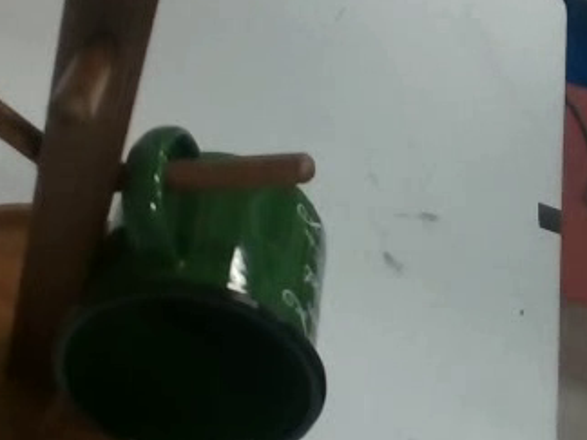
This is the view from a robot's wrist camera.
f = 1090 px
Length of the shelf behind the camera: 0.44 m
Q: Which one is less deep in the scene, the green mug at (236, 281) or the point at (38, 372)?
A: the green mug at (236, 281)
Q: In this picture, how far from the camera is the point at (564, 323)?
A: 138.8 centimetres
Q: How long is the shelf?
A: The shelf is 0.44 m long.
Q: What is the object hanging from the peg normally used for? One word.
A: Drinking
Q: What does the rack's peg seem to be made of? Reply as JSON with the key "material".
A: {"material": "wood"}
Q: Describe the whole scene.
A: A green mug with white writing hangs by its handle from a peg on a brown wooden rack, with its dark open rim facing the camera. Behind it is a white surface with a few dark marks. Some blue and red areas show at the right edge.
